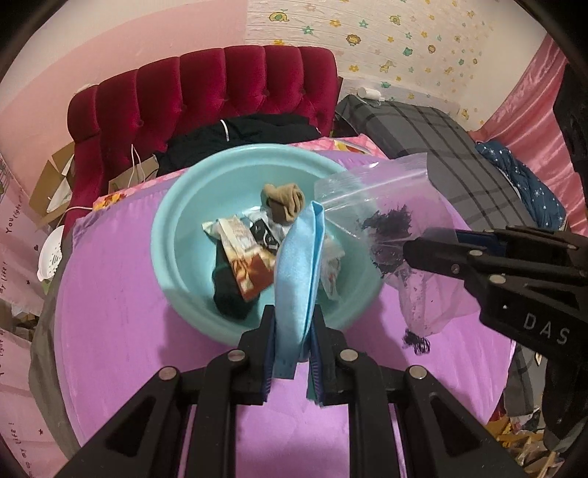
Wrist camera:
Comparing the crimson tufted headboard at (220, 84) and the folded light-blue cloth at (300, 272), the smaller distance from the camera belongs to the folded light-blue cloth.
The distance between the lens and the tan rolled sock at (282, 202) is 29 cm.
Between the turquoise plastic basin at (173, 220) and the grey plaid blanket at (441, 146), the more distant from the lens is the grey plaid blanket.
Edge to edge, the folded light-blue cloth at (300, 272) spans 2 cm.
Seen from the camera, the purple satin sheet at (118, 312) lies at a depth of 24 cm.
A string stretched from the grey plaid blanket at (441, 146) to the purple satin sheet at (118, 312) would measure 159 cm.
